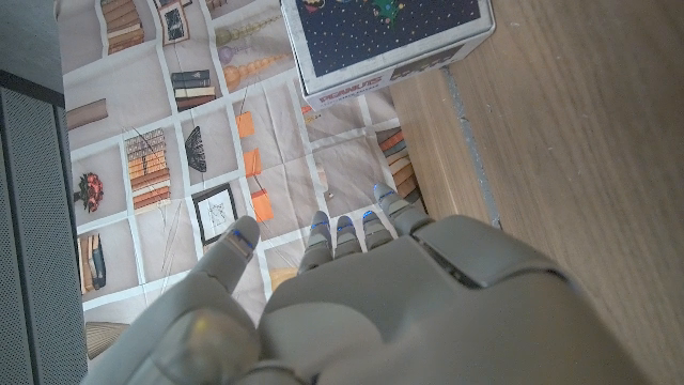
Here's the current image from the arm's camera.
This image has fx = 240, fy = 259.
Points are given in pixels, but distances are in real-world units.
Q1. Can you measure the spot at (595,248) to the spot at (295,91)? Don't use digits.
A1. Fifty-six centimetres

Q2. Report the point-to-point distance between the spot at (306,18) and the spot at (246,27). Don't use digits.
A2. Fifty-four centimetres

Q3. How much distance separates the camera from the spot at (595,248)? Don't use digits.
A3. Fifteen centimetres

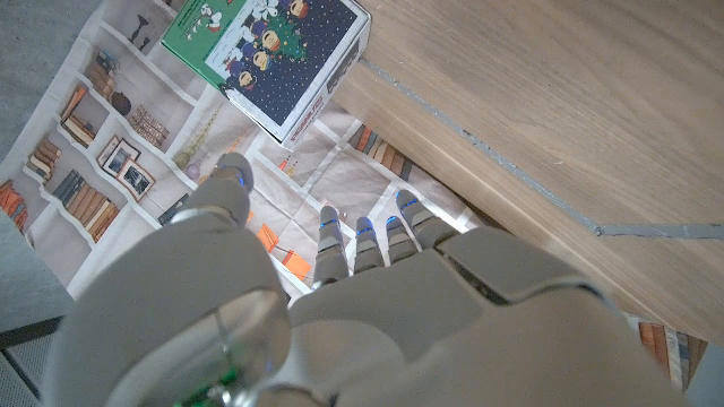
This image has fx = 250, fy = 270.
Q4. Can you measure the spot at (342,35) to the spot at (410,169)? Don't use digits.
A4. Thirty-four centimetres

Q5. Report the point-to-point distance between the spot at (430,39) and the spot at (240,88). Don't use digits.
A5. Nineteen centimetres

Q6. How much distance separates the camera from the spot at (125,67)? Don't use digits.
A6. Seventy-three centimetres

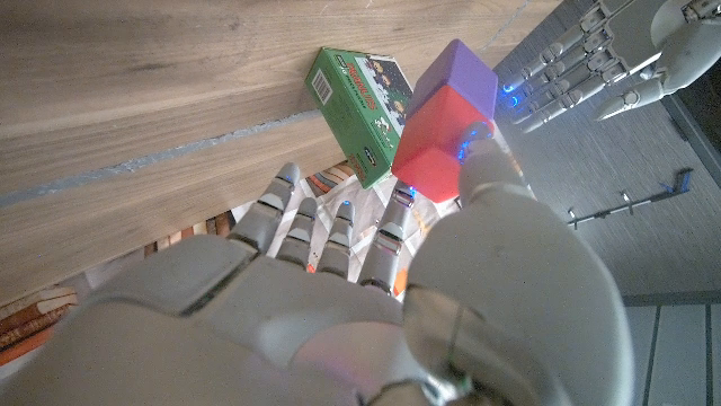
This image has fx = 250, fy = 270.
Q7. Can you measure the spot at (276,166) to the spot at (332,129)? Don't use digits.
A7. Twenty-two centimetres

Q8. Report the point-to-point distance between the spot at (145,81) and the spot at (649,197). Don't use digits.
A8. Two hundred seven centimetres

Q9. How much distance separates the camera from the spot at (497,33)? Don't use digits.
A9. Fifty-five centimetres

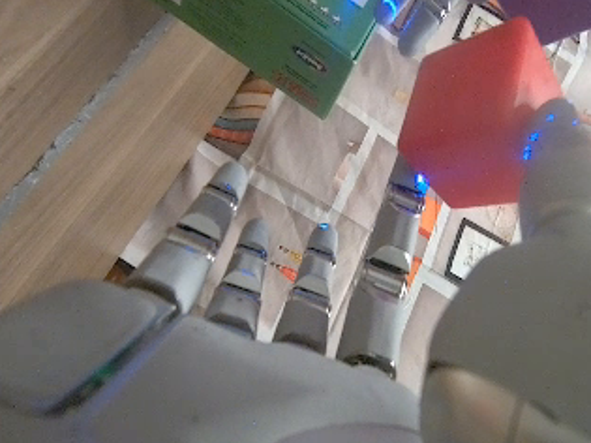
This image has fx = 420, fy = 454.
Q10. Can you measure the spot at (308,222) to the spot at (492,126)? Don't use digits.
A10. Fifty centimetres

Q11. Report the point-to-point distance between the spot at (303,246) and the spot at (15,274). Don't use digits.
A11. Thirty-four centimetres

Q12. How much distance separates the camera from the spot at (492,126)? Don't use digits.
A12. Twelve centimetres

